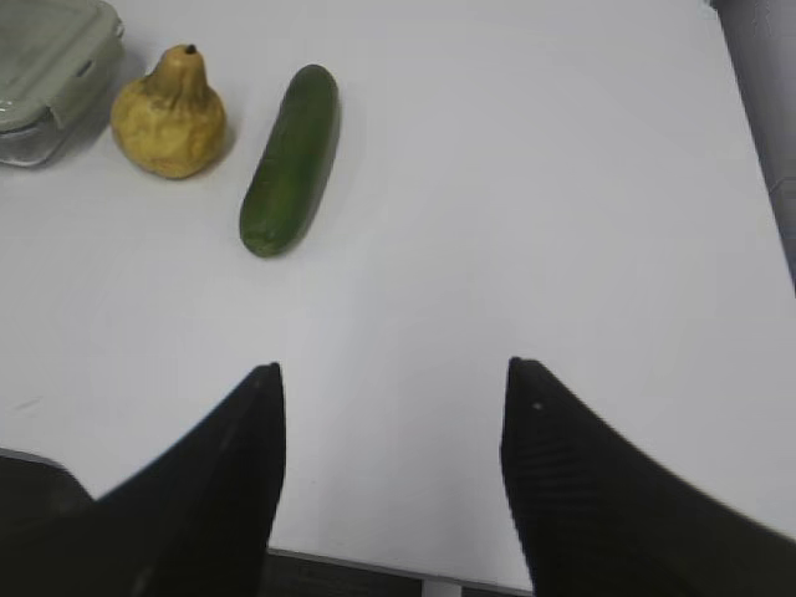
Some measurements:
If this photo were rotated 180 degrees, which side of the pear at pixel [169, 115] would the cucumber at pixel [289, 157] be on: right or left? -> Left
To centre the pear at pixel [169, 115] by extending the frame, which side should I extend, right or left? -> Left
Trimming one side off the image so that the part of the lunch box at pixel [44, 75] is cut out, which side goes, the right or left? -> Left
